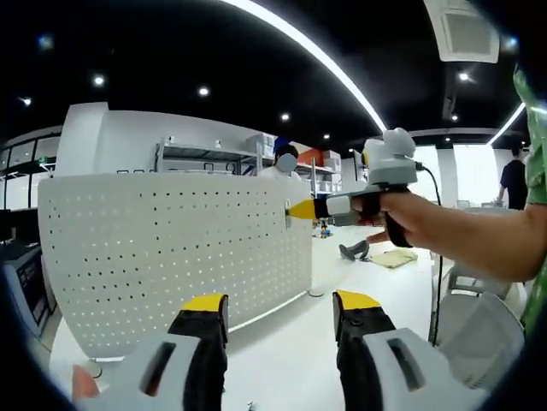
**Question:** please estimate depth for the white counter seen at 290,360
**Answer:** 0.27 metres

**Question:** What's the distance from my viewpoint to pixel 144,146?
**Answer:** 1.99 metres

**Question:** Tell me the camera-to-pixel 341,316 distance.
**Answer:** 0.07 metres

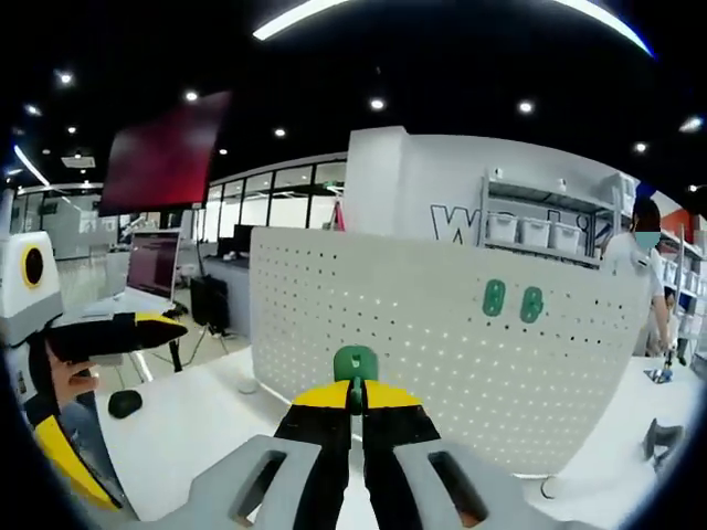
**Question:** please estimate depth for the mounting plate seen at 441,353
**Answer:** 0.29 metres

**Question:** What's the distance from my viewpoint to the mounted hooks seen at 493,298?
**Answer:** 0.25 metres

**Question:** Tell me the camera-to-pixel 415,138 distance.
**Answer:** 2.56 metres

